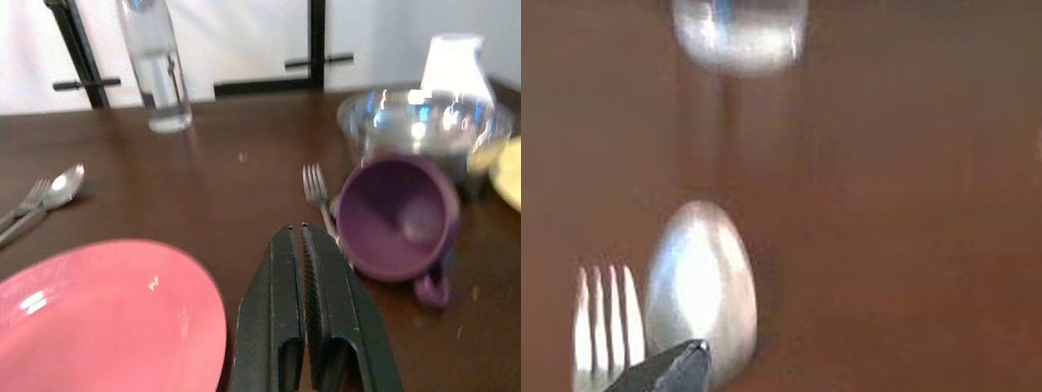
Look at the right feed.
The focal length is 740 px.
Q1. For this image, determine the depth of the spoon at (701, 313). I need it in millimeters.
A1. approximately 271 millimeters

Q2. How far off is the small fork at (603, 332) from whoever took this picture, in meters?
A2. approximately 0.274 meters

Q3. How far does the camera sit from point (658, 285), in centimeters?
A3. approximately 28.0 centimeters

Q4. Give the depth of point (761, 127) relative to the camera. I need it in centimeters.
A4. approximately 39.5 centimeters

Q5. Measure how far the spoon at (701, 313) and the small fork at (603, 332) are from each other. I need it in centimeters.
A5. approximately 3.6 centimeters

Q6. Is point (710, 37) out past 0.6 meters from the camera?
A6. no

